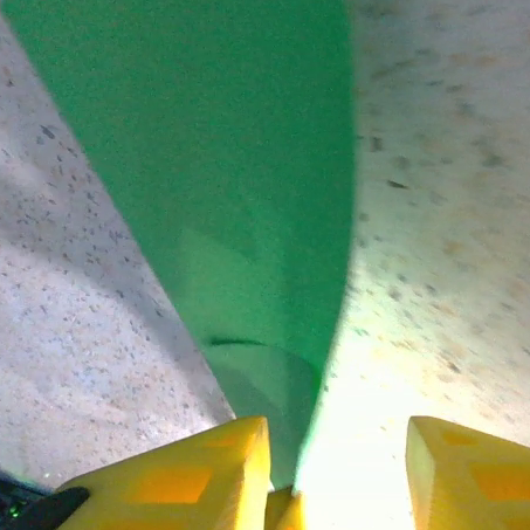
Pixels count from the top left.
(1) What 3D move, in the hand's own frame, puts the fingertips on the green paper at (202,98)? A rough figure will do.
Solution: Left: 3 cm, up: 6 cm, forward: 5 cm
